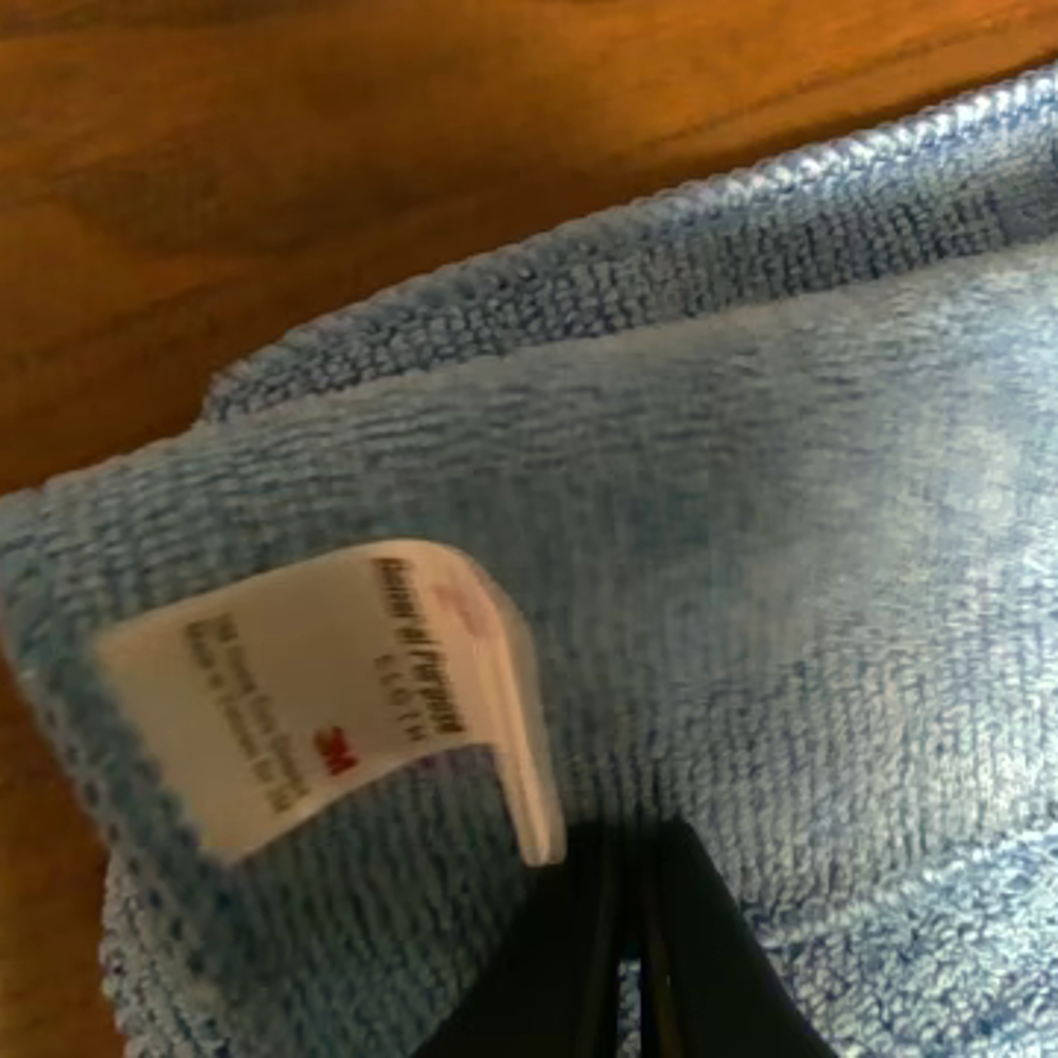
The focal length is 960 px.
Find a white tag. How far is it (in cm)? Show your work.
Position in the image: (342, 665)
Endpoints: (157, 759), (536, 689)
Span in the image = sqrt((536 - 157)^2 + (759 - 689)^2) = 385 px
Physical span: about 3.2 cm
Depth = focal length * physical span / span in the image = 960 * 3.2 / 385 = 8.0 cm
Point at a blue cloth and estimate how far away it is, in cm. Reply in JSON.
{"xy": [997, 495], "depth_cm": 9.3}
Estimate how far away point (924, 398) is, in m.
0.09
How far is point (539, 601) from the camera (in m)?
0.08
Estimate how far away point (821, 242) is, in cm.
9.8
